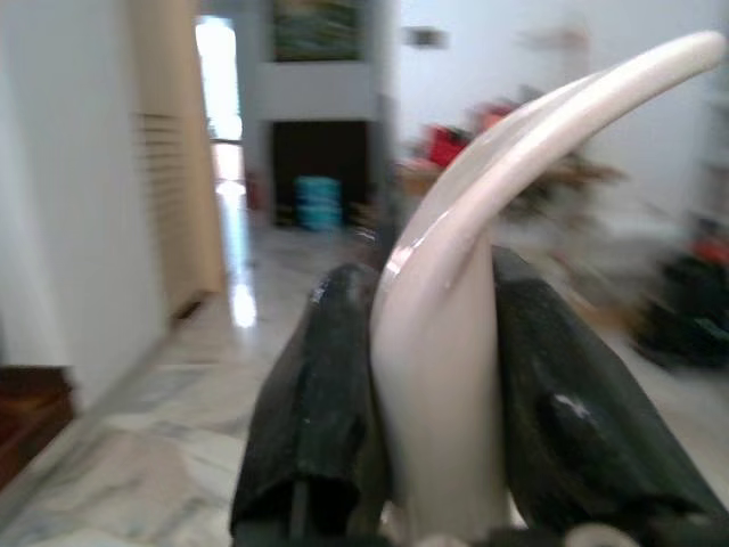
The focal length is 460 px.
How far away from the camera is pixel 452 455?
0.068m

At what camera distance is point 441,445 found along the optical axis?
0.067 m

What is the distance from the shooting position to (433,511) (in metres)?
0.071

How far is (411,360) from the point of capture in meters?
0.065

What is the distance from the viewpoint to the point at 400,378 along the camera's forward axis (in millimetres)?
66

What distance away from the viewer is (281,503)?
0.098 m

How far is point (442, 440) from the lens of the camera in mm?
67

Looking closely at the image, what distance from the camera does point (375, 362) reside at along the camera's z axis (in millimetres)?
68

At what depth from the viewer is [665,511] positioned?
3.47 inches
